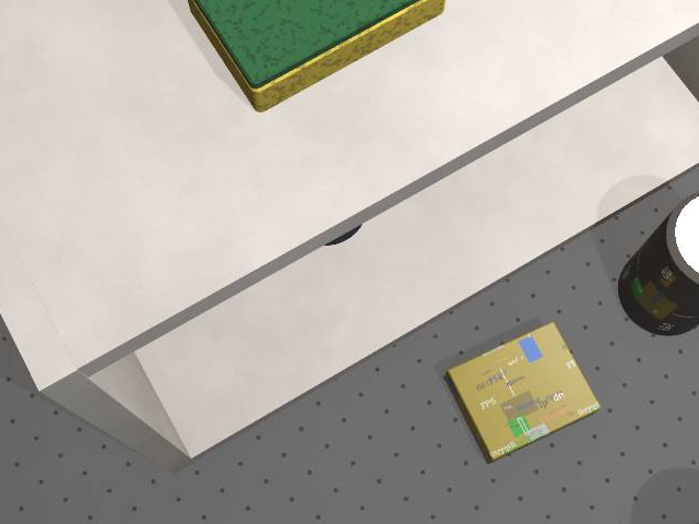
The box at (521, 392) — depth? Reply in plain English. Close to 661 mm.
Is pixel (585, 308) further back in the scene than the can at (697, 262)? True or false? True.
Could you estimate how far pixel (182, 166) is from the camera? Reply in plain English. Pixel (182, 166) sits about 407 mm away.
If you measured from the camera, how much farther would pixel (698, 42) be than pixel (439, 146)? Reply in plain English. Close to 294 mm.
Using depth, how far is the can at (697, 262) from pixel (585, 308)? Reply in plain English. Just about 128 mm.
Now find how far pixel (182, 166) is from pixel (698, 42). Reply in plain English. 453 mm or so.
